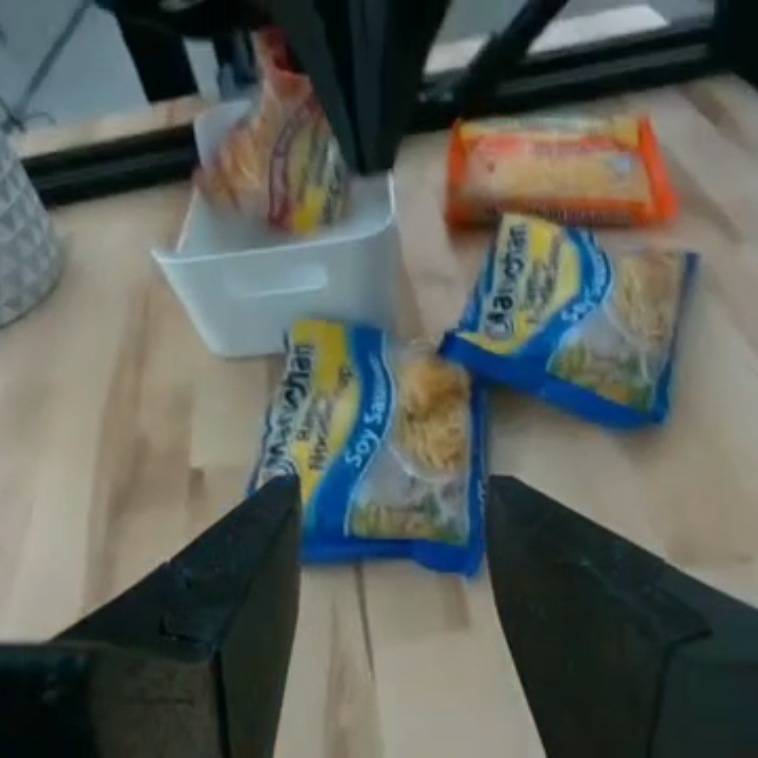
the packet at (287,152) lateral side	Left
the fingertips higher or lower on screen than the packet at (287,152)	Lower
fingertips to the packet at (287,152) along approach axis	37.2 centimetres
